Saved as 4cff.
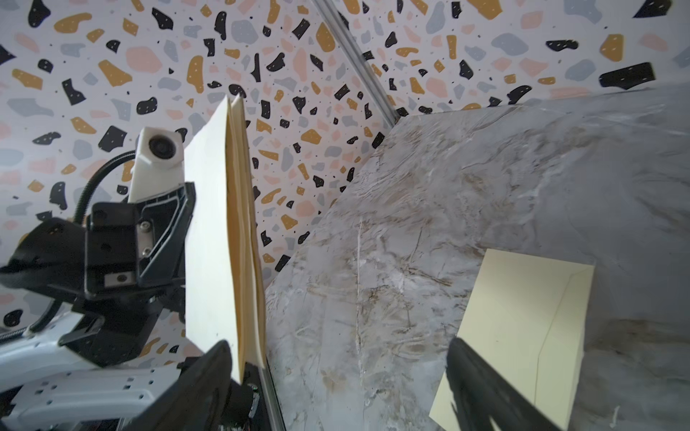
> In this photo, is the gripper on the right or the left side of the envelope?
left
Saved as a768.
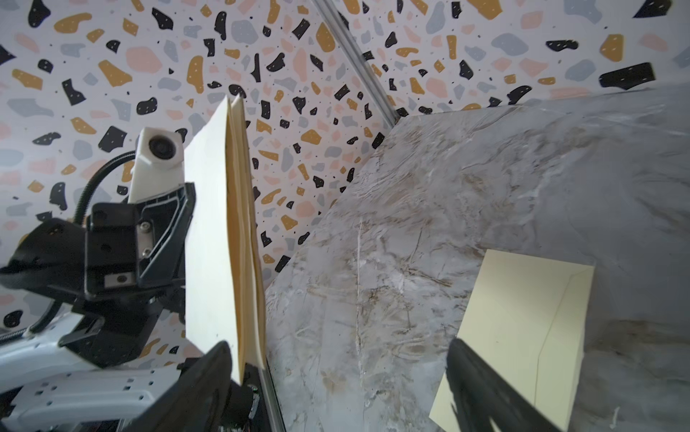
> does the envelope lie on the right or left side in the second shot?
right
